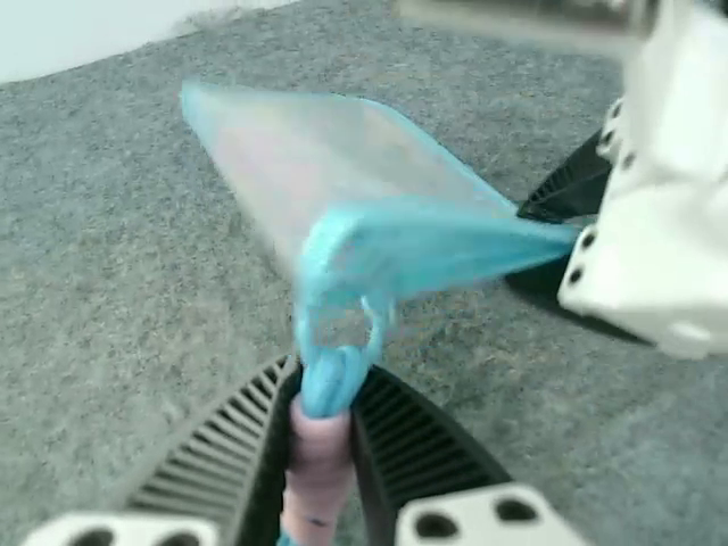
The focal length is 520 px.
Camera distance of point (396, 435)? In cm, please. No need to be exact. Close to 9 cm.
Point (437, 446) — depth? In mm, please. Depth: 90 mm.
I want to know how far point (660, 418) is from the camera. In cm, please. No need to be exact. 19 cm or so.
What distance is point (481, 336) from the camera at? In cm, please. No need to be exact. Approximately 20 cm.
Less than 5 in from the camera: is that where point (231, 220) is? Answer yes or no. No
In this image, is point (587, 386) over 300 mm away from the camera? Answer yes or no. No
